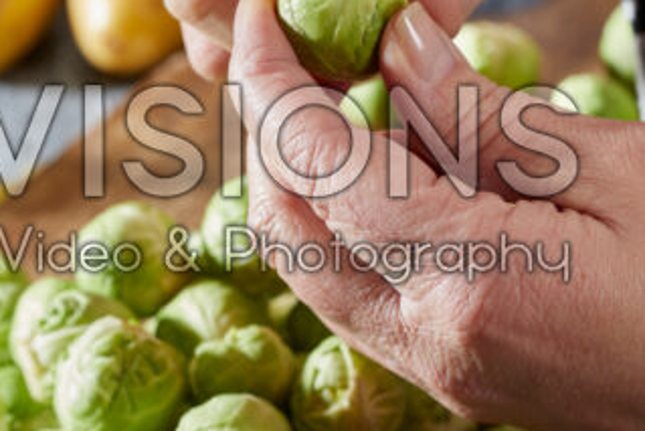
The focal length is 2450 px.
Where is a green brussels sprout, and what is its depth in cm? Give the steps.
Pixel: (120, 387)
Edges: (67, 353), (174, 421)
Size in the image = √((174 − 67)² + (421 − 353)²) = 127 px
Physical size ≈ 3.1 cm
Distance from the camera = focal length × physical size ÷ size in the image = 2450 × 3.1 ÷ 127 = 59.8 cm
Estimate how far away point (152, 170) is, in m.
0.753
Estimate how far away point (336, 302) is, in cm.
53.7
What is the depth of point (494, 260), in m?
0.511
